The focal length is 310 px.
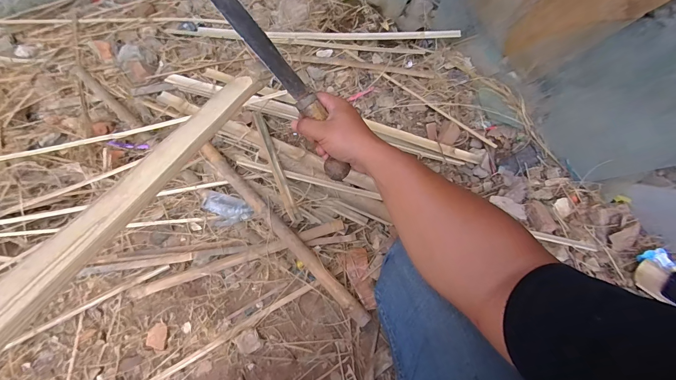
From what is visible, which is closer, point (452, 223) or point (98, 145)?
point (452, 223)

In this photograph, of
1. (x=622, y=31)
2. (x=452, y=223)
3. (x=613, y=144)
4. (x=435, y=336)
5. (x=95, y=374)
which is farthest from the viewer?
(x=613, y=144)

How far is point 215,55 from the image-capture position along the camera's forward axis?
1064 millimetres

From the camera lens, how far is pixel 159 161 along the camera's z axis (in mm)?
290

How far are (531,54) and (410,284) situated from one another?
2.944 feet

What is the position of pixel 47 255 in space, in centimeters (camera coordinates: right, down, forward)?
(-20.0, 4.5, 21.6)

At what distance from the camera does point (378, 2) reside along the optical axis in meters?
1.18

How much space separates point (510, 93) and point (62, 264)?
1149mm

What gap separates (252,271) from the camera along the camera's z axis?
2.552ft

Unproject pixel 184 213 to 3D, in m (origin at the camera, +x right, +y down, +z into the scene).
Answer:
(-0.413, 0.063, 0.843)

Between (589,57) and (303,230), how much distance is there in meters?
0.90

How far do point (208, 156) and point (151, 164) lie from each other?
60.8 centimetres

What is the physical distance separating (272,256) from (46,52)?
3.348 ft

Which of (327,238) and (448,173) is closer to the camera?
(327,238)

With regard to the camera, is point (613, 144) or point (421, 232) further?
point (613, 144)

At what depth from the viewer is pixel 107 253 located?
2.598 ft

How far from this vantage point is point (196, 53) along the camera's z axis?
105.9 cm

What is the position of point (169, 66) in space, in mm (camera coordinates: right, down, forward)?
(-558, -409, 1038)

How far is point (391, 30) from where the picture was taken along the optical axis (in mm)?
1152

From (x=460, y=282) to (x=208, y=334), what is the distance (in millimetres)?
630

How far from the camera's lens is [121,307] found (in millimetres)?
749

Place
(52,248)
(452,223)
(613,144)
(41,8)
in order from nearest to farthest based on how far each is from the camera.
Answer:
1. (52,248)
2. (452,223)
3. (613,144)
4. (41,8)

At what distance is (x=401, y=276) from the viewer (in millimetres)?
417
